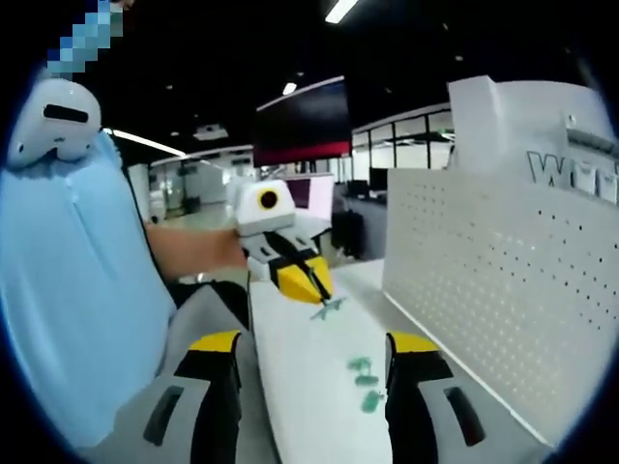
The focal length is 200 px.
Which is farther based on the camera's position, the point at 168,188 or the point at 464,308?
the point at 168,188

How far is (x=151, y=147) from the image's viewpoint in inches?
138.99

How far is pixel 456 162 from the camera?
206.6cm

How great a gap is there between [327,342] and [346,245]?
2479 mm

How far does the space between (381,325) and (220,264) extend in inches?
15.55

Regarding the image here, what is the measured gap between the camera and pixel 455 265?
0.322m

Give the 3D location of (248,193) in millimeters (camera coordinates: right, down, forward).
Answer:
(-77, -52, 226)

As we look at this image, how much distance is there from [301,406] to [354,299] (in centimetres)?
36.2

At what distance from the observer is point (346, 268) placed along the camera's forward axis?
0.775 metres

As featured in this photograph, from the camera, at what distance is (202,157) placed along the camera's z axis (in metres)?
4.370

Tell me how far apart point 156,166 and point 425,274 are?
5770 millimetres

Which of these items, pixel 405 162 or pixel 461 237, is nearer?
pixel 461 237

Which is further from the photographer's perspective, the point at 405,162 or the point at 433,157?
the point at 405,162

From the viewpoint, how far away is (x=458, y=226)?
305 millimetres

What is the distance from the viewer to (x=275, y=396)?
0.283 m

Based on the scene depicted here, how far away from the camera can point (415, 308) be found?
0.445 metres

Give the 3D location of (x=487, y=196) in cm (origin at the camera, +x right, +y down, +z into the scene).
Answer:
(27.7, -6.7, 23.3)

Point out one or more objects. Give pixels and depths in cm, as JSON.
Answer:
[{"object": "dark wall screen", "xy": [302, 123], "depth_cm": 76.6}]
